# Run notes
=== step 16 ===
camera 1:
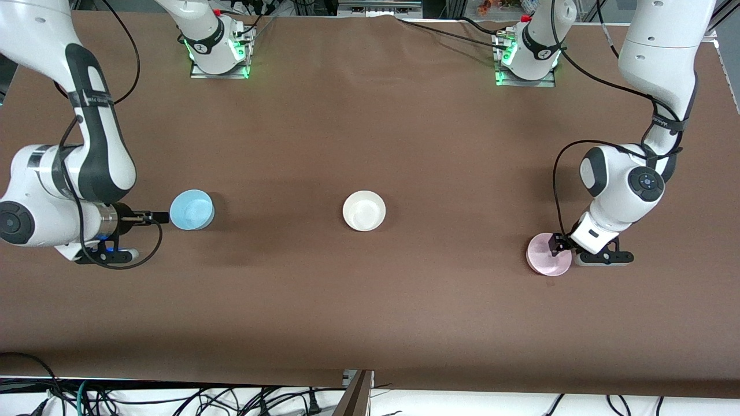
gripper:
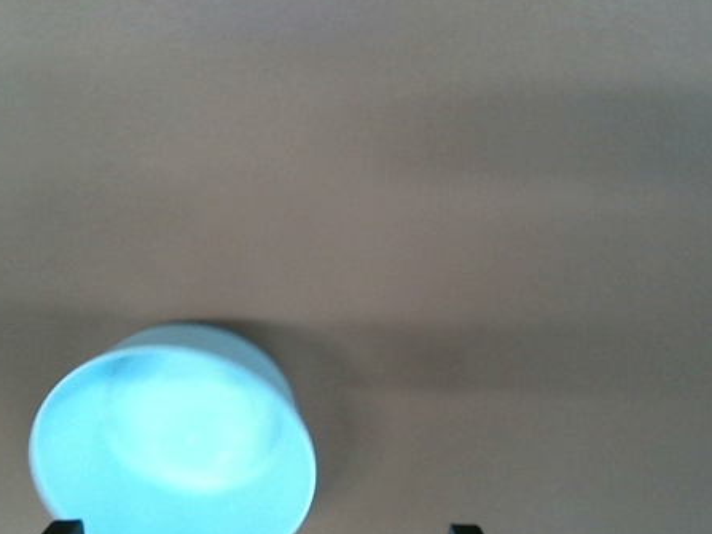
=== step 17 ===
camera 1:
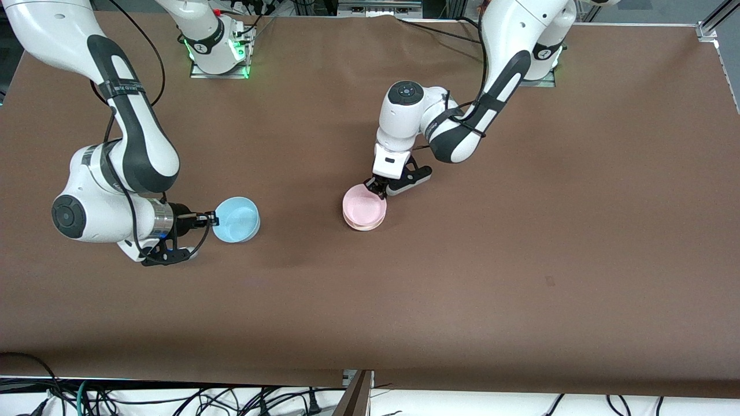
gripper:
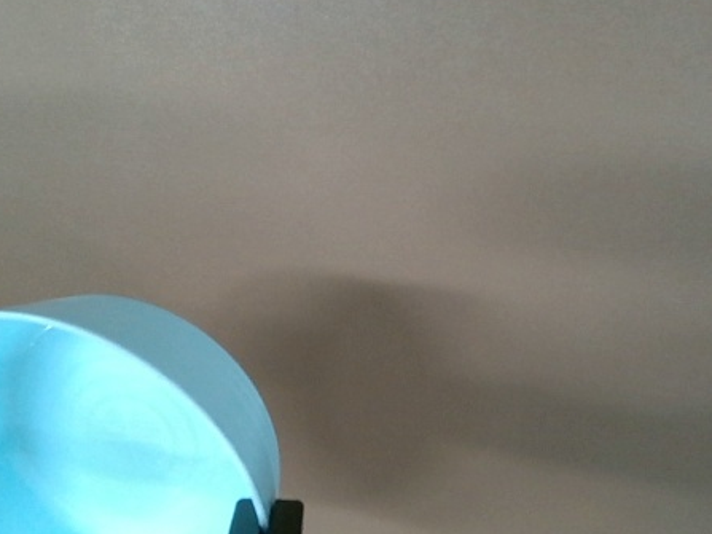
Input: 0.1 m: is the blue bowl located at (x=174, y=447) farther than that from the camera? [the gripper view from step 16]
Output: Yes
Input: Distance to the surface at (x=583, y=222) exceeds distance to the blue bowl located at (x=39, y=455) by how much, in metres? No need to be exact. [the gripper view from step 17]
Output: 0.06 m
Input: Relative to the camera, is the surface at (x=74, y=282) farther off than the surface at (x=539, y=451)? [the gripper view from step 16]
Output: No
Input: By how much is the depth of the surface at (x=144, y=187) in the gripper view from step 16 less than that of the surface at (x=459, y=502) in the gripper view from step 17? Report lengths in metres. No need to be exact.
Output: 0.04 m
